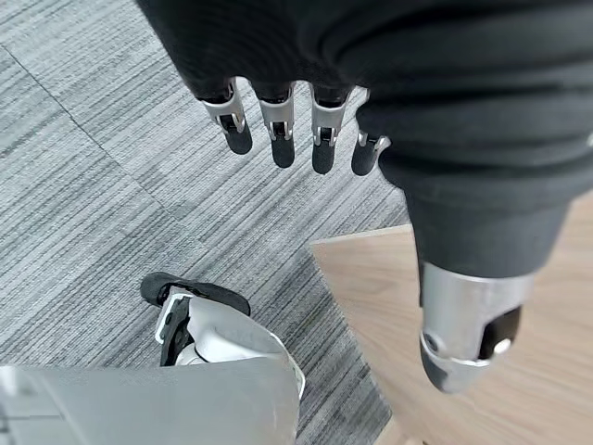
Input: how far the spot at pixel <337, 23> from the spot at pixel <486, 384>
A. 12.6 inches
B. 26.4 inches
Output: A. 12.6 inches
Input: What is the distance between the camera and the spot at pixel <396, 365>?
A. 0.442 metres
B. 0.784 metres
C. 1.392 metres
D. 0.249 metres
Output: A. 0.442 metres
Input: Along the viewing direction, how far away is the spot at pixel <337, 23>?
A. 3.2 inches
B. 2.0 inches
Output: B. 2.0 inches
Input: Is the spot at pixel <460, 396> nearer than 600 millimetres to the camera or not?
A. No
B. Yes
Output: B. Yes
